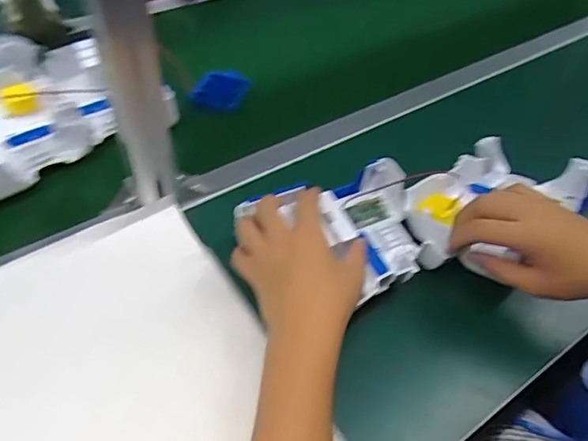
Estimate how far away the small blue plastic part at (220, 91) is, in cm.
71.1
